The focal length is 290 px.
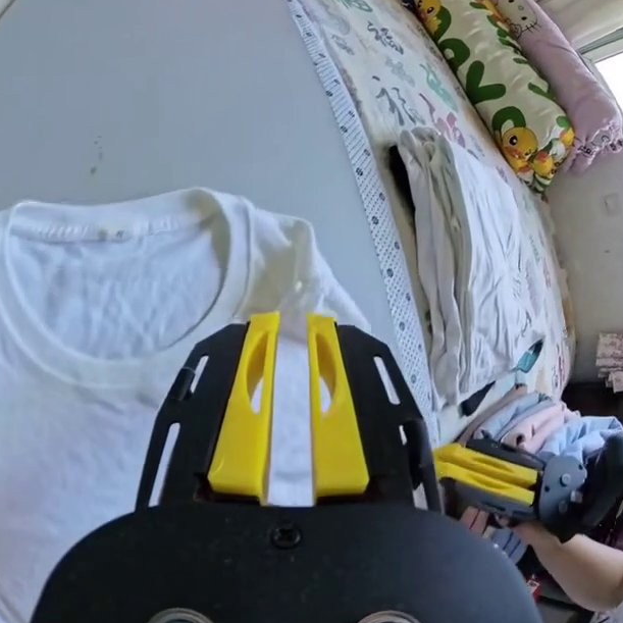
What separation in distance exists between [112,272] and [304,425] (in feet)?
0.520

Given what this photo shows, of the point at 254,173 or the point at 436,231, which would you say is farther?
the point at 436,231

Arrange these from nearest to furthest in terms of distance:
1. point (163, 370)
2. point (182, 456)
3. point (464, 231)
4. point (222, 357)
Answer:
point (182, 456), point (222, 357), point (163, 370), point (464, 231)

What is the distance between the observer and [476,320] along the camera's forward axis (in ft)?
0.971

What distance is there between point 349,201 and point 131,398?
23.5cm

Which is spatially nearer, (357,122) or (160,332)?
(160,332)

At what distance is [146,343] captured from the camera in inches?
5.83

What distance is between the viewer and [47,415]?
0.111 m

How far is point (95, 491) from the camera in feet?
0.385

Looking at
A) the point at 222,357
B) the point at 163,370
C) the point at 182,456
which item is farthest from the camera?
the point at 163,370

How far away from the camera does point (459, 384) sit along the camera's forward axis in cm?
29.6

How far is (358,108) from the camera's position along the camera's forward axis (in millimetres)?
292

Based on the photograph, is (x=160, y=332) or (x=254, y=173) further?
(x=254, y=173)

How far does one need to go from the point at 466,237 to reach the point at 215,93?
0.283m

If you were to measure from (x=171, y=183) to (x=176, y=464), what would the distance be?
17.9 cm

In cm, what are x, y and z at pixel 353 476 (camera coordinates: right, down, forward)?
(1.0, 4.0, 6.2)

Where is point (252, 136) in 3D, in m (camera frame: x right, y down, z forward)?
(-0.048, -0.146, 0.209)

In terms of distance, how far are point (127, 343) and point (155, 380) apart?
0.027m

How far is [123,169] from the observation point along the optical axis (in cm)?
15.3

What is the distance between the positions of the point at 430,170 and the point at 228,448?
0.330 metres

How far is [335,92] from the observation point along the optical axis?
0.276 meters

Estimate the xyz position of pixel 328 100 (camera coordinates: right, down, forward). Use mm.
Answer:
(22, -233, 266)

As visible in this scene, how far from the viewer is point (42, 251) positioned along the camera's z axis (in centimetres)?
11.7
